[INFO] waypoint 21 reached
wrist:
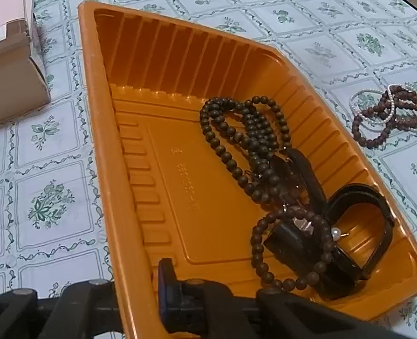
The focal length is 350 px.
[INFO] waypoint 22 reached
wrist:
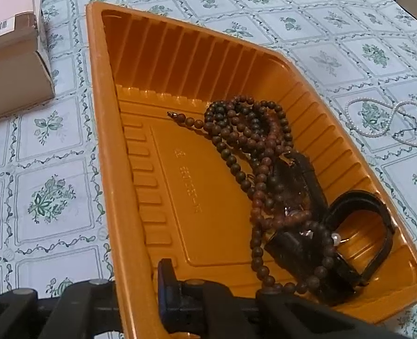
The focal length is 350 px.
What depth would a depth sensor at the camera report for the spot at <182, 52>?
29.5cm
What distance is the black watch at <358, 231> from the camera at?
23.2cm
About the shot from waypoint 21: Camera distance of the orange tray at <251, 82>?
33.5cm
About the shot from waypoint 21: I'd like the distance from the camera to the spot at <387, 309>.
16.3cm
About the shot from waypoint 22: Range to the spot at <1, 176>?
31.0cm
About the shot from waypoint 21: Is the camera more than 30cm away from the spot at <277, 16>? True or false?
true
